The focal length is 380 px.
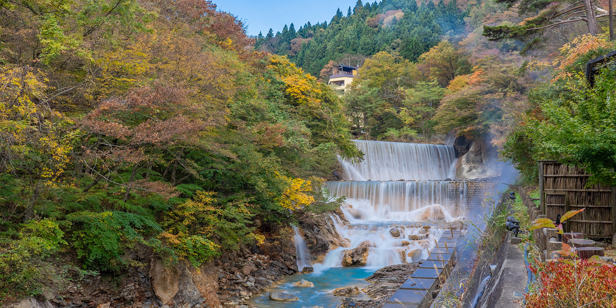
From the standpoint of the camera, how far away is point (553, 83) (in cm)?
1498

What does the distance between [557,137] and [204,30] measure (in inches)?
612

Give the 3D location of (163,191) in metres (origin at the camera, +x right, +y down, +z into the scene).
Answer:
(-3.16, 0.82, 8.29)

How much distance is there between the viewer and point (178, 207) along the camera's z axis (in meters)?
9.56

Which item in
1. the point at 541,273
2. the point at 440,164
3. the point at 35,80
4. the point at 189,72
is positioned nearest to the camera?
the point at 541,273

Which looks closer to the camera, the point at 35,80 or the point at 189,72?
the point at 35,80

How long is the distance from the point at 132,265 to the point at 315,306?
4.49 m

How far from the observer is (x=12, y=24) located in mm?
8086

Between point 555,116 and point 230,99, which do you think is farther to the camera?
point 230,99

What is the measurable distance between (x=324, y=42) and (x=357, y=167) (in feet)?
125

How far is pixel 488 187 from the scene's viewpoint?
73.3 ft

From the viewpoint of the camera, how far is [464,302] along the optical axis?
454cm

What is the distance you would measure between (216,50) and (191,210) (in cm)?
769

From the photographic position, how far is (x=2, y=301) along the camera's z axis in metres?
6.05

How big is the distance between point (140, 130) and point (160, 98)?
2.47 feet

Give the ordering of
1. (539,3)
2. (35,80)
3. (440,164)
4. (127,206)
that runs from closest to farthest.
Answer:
(35,80) → (127,206) → (539,3) → (440,164)

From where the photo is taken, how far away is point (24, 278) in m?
6.36

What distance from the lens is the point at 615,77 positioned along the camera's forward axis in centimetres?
745

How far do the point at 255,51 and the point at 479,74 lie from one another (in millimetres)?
19154

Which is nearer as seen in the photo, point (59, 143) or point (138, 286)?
point (59, 143)

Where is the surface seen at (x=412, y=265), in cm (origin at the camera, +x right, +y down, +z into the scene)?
(353, 376, 1276)

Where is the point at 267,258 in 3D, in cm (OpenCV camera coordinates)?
(-135, 346, 1255)

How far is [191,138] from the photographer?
8.47 metres
